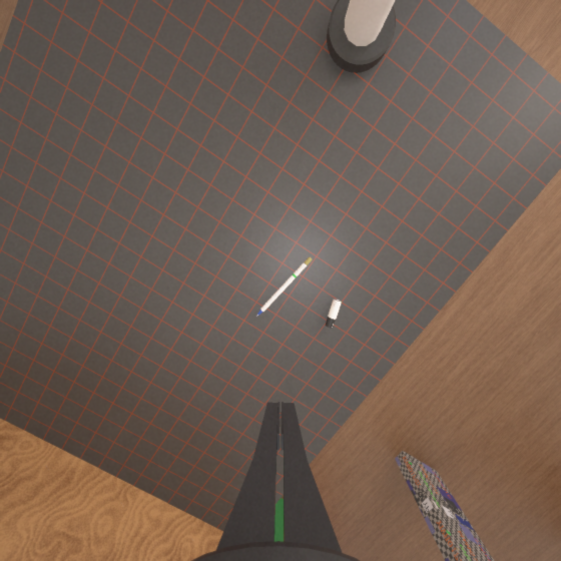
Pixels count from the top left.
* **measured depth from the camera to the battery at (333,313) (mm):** 398
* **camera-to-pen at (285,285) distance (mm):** 396
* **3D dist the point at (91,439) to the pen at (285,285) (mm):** 514
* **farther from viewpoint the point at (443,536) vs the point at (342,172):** point at (443,536)
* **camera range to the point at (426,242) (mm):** 386
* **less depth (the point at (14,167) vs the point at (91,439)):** point at (14,167)
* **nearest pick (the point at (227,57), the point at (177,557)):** point at (227,57)
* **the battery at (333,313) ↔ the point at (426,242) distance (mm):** 194
